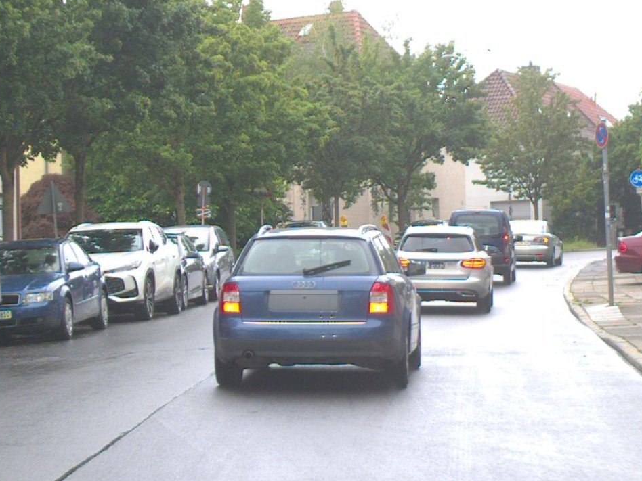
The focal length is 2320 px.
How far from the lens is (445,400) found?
19.7m

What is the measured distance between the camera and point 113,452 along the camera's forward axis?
1503cm

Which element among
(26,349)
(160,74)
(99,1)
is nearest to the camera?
(26,349)

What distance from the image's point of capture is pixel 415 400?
19.6m

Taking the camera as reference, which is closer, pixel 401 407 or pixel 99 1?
pixel 401 407

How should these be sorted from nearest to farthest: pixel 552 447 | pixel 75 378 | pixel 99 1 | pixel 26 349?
pixel 552 447
pixel 75 378
pixel 26 349
pixel 99 1

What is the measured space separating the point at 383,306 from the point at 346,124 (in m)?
51.2

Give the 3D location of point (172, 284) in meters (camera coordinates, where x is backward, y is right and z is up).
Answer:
(-38.83, -2.49, -0.73)

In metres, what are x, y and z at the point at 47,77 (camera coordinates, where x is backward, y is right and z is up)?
(-35.21, -4.16, 2.47)

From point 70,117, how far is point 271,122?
65.8 feet

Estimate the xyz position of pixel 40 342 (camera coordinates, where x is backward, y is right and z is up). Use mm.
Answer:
(-31846, -3866, -1402)

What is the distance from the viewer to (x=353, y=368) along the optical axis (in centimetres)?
2017

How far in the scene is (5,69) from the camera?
1367 inches

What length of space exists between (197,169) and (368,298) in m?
44.1

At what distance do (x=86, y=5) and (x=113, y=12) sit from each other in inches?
153

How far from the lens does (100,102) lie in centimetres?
4133

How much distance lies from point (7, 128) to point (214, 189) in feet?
82.4

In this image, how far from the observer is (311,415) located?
17978 mm

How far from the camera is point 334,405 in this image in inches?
756

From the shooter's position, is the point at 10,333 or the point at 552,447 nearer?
the point at 552,447

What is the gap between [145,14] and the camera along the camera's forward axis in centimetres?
4085

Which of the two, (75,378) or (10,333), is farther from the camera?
(10,333)

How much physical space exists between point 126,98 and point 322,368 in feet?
70.6
